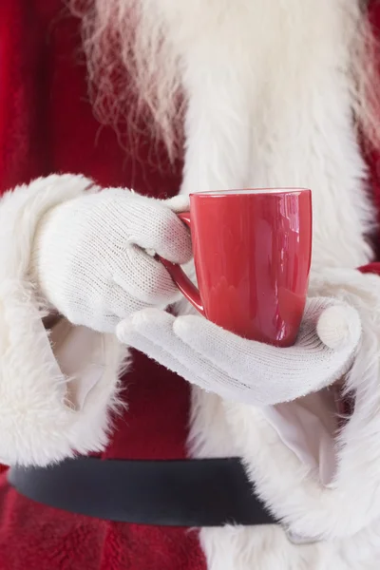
In this photo, of point (104, 11) and the mug handle, the more distant one is point (104, 11).
The additional distance from the camera to point (145, 433), beyond the mug rim at (251, 191), is 23.4 centimeters.
Of point (168, 383) and the red ceramic mug at (251, 260), the shallower in depth is the red ceramic mug at (251, 260).
The picture puts the white knitted glove at (248, 356) at a depth of 62.0 centimeters.
Taking depth into account, the mug handle at (182, 275) and the red ceramic mug at (251, 260) are 9.4 centimeters apart.
Seen from the camera, point (278, 237) lies at a depth of 60.4 centimeters.
